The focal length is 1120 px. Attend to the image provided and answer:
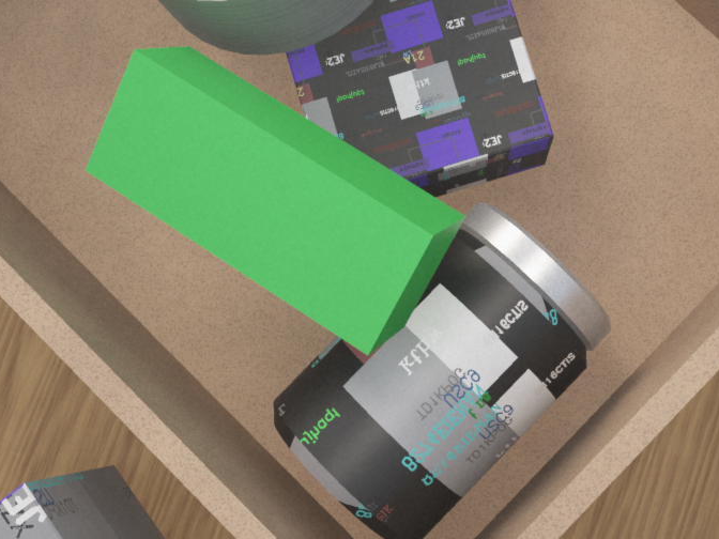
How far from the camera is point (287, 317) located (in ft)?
1.69

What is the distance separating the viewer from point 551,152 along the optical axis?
511mm

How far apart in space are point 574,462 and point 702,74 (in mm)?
202

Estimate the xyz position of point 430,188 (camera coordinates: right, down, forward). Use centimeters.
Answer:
(3.1, -3.5, 49.0)

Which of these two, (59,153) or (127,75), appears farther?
(59,153)

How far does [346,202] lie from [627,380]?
17.7 cm

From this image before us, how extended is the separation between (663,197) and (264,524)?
0.24 metres

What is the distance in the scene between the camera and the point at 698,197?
0.50 m

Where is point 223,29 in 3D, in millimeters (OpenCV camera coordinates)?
(-53, -94, 439)

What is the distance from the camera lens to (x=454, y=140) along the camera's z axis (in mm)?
457

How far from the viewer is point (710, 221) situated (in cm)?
50.1

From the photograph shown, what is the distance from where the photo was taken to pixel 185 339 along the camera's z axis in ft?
1.70

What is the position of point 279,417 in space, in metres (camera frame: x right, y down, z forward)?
(-0.031, 0.059, 0.443)

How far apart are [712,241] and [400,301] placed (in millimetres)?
182

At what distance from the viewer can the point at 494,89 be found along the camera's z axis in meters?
0.46

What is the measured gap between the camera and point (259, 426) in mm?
511

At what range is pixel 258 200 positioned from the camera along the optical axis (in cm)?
39.9

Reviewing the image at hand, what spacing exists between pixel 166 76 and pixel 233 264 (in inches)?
2.81

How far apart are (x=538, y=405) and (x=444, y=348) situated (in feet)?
0.16
